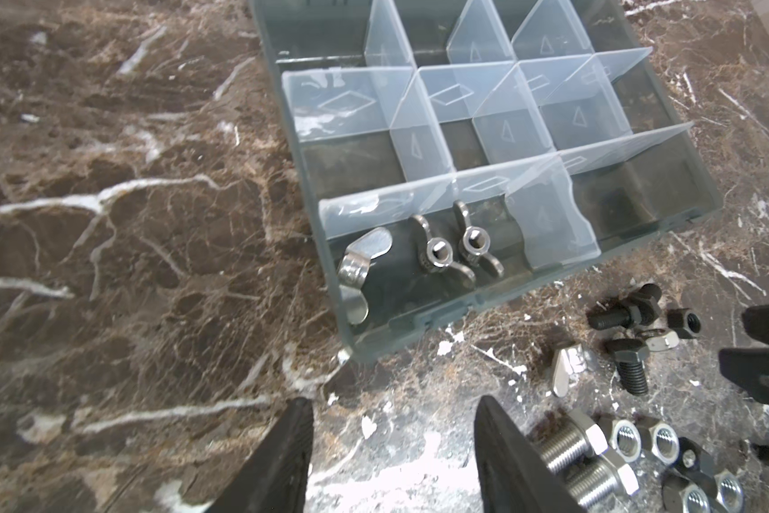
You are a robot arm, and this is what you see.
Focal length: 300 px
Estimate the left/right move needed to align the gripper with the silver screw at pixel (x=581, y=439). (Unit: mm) Right: 115 millimeters
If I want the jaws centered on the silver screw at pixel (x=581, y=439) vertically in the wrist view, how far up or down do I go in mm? Down: 94 millimeters
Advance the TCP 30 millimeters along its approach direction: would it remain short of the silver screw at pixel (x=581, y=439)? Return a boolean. True
